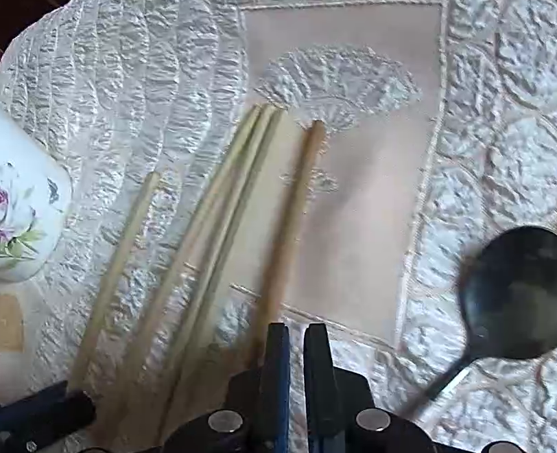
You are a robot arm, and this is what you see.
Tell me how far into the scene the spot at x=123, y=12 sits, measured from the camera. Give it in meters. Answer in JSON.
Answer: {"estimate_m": 0.237}
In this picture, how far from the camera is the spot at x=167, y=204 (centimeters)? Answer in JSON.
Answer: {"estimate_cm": 20.5}
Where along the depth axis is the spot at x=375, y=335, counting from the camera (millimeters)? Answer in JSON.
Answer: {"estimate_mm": 136}
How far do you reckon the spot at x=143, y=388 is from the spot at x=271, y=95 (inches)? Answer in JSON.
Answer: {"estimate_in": 5.7}
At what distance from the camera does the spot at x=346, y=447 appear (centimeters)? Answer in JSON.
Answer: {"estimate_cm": 7.7}
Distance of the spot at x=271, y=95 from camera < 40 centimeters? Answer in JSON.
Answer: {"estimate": true}
